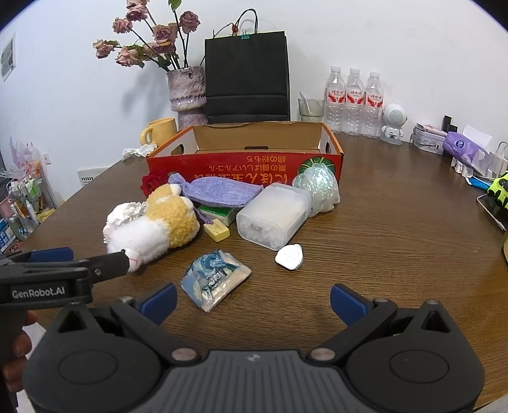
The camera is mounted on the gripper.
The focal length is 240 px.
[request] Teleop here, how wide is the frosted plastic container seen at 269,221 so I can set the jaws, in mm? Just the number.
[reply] 66
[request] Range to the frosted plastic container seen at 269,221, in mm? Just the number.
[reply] 261
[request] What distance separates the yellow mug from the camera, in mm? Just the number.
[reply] 652
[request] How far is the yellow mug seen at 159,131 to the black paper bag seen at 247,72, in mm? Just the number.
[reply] 325
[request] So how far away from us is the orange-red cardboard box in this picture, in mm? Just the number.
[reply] 345
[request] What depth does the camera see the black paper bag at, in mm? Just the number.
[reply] 589
